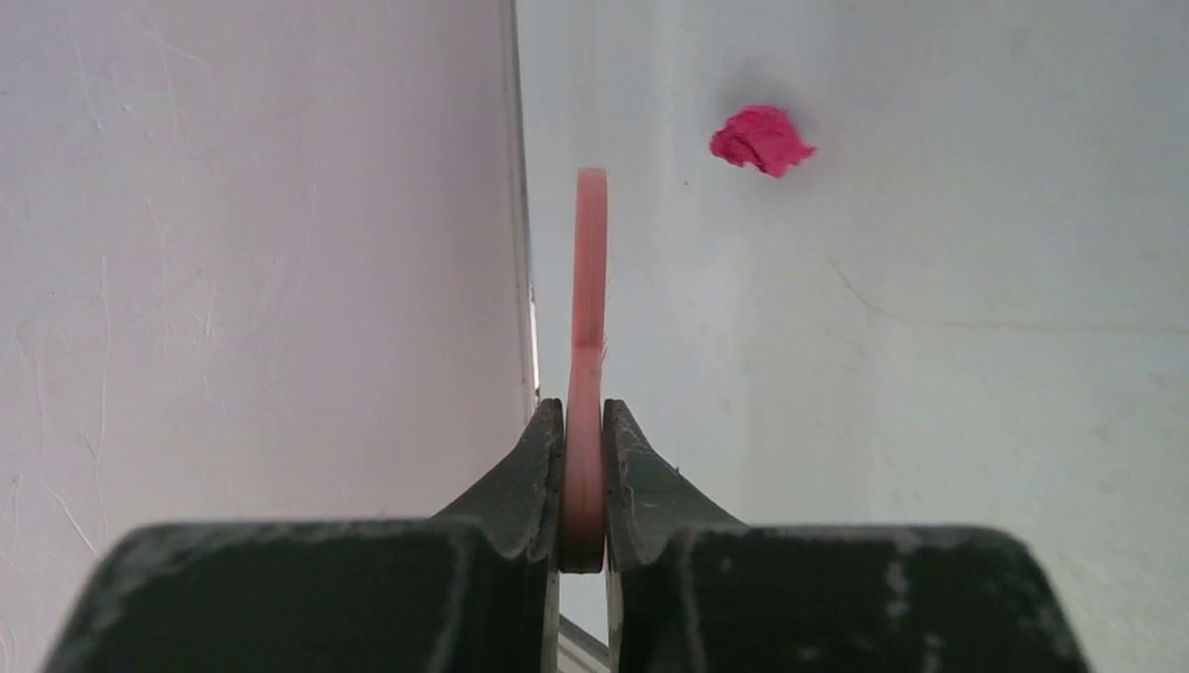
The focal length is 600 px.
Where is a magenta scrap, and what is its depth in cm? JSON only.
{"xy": [762, 140], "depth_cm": 28.2}
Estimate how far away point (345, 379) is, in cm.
44.6
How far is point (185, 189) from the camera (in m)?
0.354
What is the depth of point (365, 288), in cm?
44.3
